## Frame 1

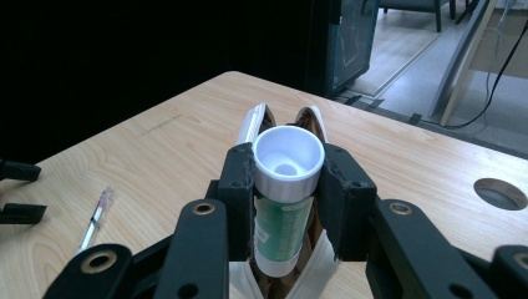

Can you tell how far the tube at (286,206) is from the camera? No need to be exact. Around 95 mm
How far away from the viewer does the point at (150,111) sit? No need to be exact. Around 530 mm
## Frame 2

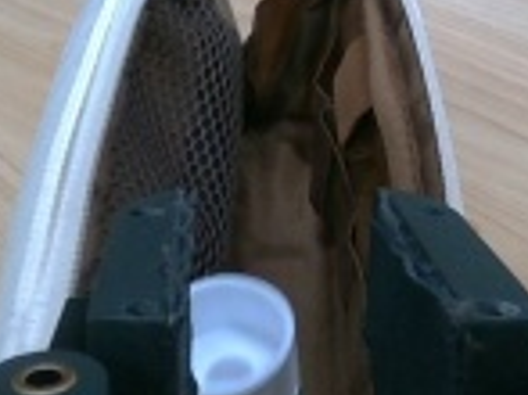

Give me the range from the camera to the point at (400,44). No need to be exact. Around 172 mm
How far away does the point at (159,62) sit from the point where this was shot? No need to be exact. Around 212 mm
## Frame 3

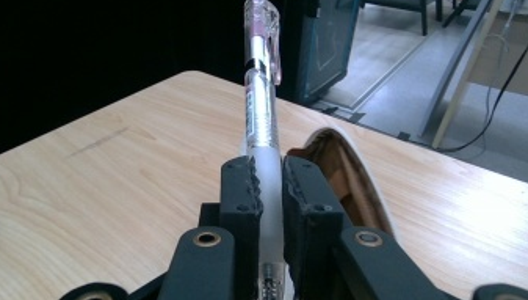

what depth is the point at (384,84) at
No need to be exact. Around 2131 mm
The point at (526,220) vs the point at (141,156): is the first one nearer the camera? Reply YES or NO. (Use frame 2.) NO
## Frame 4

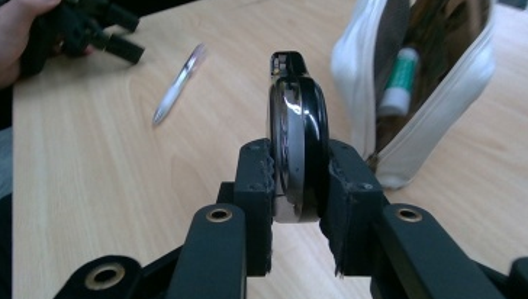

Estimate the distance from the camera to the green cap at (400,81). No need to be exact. Around 275 mm
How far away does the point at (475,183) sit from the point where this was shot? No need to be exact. Around 224 mm
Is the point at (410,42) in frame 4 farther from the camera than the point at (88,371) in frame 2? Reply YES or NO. YES
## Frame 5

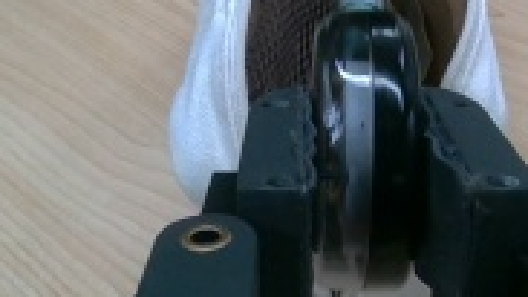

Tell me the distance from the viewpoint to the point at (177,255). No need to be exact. Around 70 mm
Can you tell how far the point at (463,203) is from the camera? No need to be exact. Around 75 mm
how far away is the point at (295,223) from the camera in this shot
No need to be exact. Around 76 mm
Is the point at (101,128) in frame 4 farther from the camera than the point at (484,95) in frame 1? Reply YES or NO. NO
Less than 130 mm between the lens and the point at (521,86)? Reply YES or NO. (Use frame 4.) NO
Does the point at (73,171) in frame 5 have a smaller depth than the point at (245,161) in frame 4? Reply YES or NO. NO
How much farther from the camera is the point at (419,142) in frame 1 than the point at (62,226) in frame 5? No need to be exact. 120 mm
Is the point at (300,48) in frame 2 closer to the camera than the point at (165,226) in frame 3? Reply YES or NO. YES
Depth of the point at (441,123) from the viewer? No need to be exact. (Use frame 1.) Around 1452 mm
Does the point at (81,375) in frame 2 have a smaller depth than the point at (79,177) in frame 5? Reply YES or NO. YES
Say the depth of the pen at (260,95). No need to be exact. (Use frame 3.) Around 120 mm
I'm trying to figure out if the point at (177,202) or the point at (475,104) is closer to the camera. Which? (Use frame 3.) The point at (177,202)
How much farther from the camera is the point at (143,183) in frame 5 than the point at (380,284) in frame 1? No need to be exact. 211 mm
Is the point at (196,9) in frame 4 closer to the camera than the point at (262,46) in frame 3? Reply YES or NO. NO
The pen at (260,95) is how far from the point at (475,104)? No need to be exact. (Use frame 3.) Around 2074 mm
